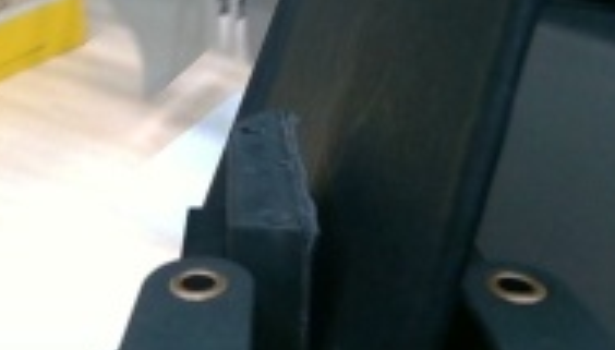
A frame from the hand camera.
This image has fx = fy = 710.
i need the depth for the dark cover @ (410,80)
Measure in cm. Answer: 8.1
Find the depth of pixel (132,1). Measure in cm. Answer: 36.7
How far does the camera sit from pixel (485,1) in cm? Answer: 6.6
Range to pixel (505,286) in cm? Answer: 7.9
Q: distance between the dark cover @ (410,80) and pixel (119,204) in cm? Answer: 31.3
What's the distance from my viewpoint to pixel (459,243) in cm? Answer: 6.4
